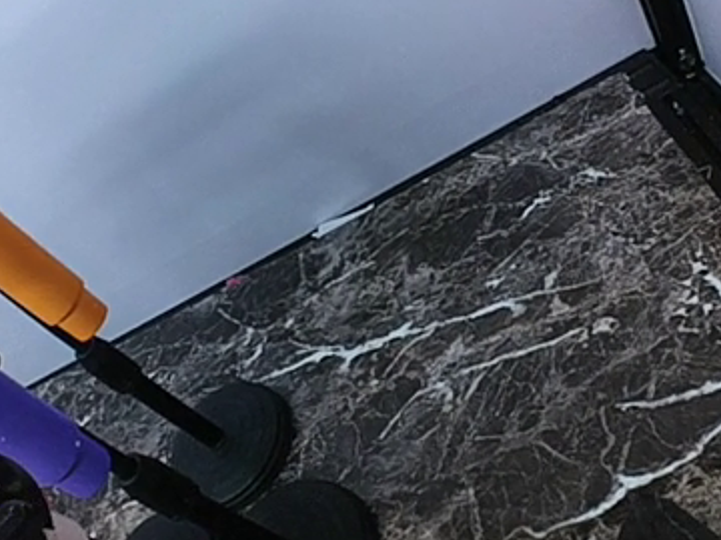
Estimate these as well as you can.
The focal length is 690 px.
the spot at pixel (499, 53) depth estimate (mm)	536
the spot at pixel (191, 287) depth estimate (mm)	683
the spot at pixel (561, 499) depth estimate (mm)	347
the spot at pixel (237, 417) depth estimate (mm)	500
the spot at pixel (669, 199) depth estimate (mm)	423
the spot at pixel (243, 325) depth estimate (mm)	593
